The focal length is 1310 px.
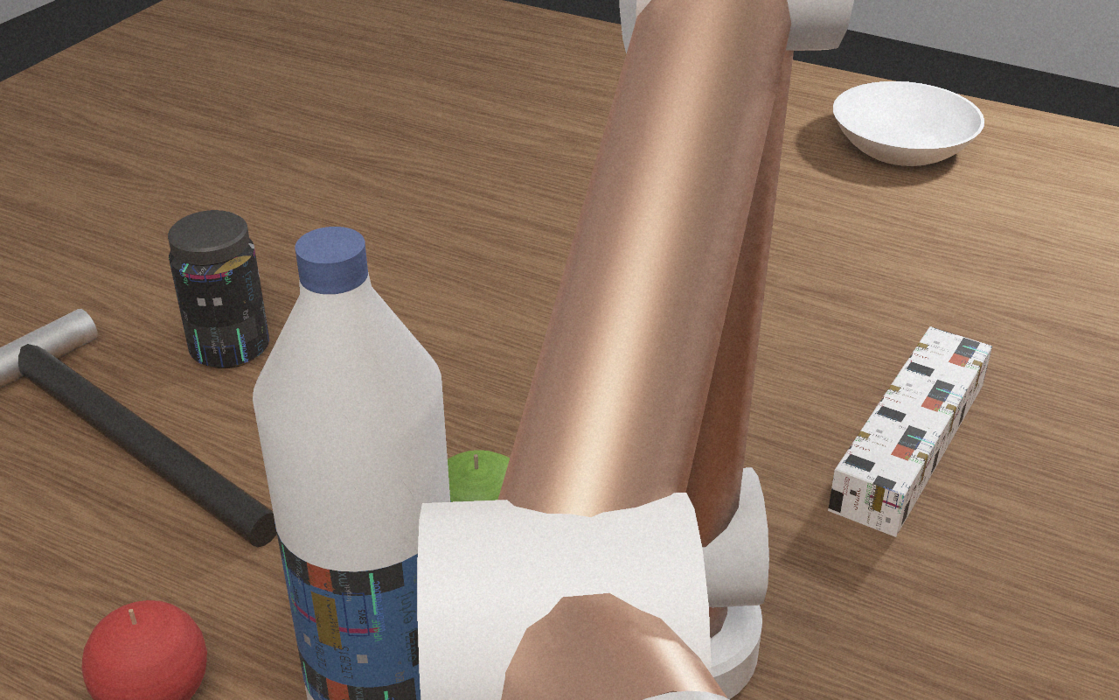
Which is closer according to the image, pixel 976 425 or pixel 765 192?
pixel 765 192

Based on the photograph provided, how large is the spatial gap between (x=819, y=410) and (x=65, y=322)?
0.578 m

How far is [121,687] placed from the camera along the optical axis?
0.709 meters

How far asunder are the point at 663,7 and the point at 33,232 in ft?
2.800

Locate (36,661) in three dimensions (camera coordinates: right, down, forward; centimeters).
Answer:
(-31.1, 18.5, 78.1)

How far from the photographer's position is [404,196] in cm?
121.7

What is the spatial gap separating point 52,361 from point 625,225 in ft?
2.200

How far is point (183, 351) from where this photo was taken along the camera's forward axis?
1.026 meters

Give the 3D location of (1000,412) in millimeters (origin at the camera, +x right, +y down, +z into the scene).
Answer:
(324, 46, 964)

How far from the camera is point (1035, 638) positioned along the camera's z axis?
0.793 meters

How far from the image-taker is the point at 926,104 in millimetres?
1314

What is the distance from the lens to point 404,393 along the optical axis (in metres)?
0.590

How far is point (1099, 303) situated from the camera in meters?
1.076

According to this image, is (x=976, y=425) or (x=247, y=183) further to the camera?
(x=247, y=183)

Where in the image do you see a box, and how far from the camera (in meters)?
[909, 431], 0.888 meters

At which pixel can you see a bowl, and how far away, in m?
(907, 122), 1.316 m

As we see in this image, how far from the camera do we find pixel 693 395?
424 mm

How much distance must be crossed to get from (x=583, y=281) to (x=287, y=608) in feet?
1.497
